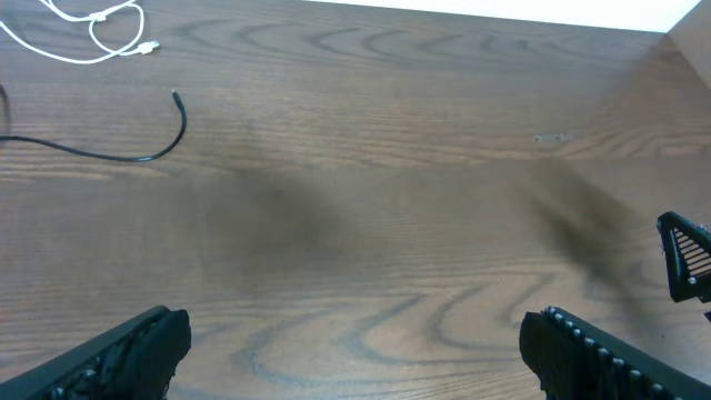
i need the depth for pixel x=343, y=238
Tell me briefly.

Pixel x=343, y=238 appears at a camera distance of 0.440m.

what is distance of pixel x=539, y=18 to the camera
Tell me briefly.

The estimated depth of pixel x=539, y=18 from the camera is 0.758m.

Depth reading at pixel x=344, y=90? Tell me briefly.

The photo places pixel x=344, y=90 at a depth of 0.551m.

What's the range from the camera to pixel x=216, y=242? Tell me briefly.

From the lens, pixel x=216, y=242 is about 0.403m away.

